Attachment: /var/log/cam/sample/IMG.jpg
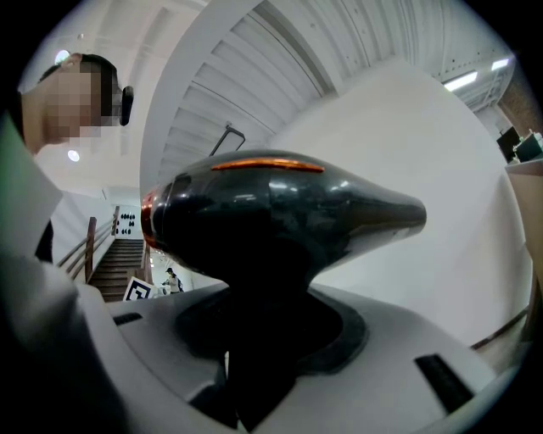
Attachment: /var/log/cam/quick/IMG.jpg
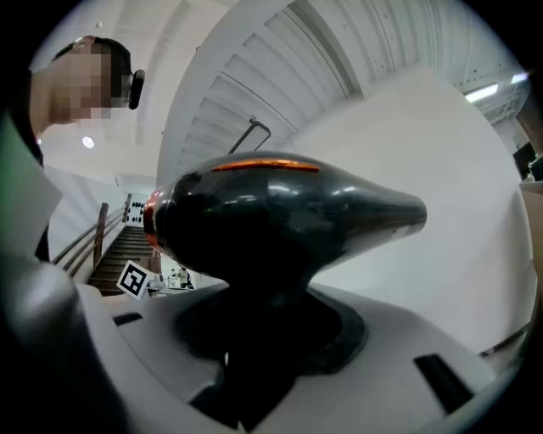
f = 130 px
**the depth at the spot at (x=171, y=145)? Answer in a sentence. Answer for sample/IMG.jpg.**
Measured from the camera, the spot at (x=171, y=145) is 1.144 m away.

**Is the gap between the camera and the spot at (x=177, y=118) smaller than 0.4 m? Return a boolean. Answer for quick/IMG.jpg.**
false

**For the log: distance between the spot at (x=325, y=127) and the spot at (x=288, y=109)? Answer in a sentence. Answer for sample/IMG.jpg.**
The segment joining the spot at (x=325, y=127) and the spot at (x=288, y=109) has a length of 0.523 m.

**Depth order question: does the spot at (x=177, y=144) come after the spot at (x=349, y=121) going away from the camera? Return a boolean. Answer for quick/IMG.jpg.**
true

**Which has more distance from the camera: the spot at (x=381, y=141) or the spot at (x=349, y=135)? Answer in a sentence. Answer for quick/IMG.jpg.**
Between the spot at (x=381, y=141) and the spot at (x=349, y=135), the one that lies farther from the camera is the spot at (x=349, y=135).

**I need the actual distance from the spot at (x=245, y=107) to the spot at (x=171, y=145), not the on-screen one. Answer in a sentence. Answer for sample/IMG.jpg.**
The distance from the spot at (x=245, y=107) to the spot at (x=171, y=145) is 0.932 m.

